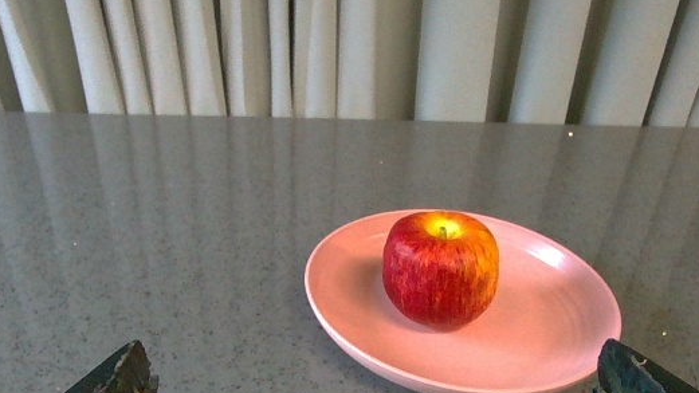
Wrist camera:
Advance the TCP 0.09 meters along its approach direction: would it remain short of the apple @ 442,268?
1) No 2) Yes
2

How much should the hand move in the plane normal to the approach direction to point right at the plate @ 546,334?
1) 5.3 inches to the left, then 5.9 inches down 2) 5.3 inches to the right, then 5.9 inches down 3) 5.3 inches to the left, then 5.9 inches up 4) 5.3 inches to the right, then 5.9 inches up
2

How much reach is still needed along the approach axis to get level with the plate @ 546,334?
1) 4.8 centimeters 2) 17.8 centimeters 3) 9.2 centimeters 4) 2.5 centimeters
2

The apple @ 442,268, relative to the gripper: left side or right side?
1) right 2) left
1

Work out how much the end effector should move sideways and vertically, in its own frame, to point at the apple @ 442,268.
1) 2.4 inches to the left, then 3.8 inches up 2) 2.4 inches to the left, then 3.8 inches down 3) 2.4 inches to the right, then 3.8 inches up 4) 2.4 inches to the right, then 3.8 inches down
4

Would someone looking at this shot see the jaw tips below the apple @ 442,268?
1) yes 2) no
1

